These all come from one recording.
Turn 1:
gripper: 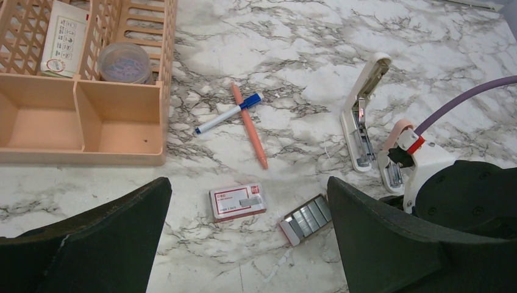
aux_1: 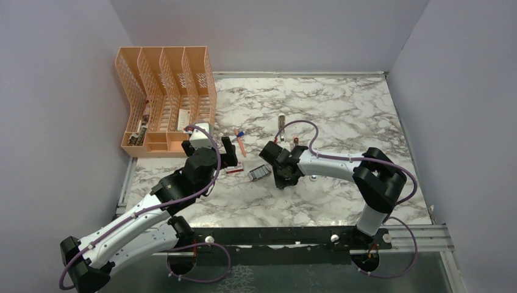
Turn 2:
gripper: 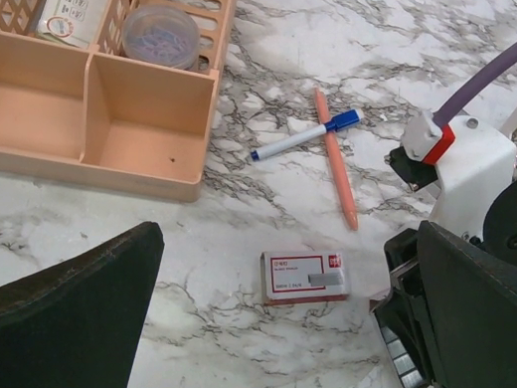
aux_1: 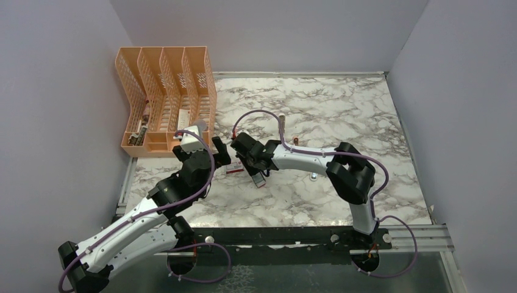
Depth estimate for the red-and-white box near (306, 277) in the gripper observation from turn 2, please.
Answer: 33.6 centimetres
